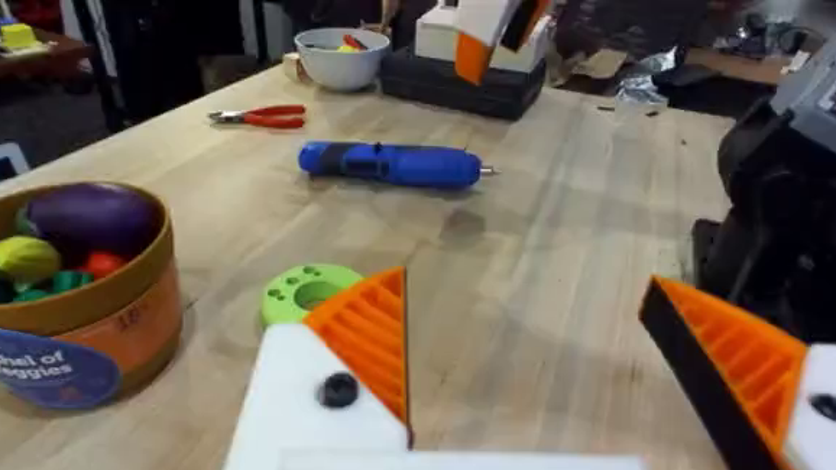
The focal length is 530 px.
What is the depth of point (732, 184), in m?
0.396
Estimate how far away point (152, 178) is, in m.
0.593
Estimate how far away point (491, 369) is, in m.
0.382
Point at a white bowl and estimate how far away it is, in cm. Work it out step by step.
Pixel: (343, 71)
Edge pixels: (301, 59), (381, 59)
Apparent size = 381 - 301 = 80 px
True size: about 12.2 cm
Distance from the camera = focal length * true size / apparent size = 530 * 12.2 / 80 = 80.8 cm
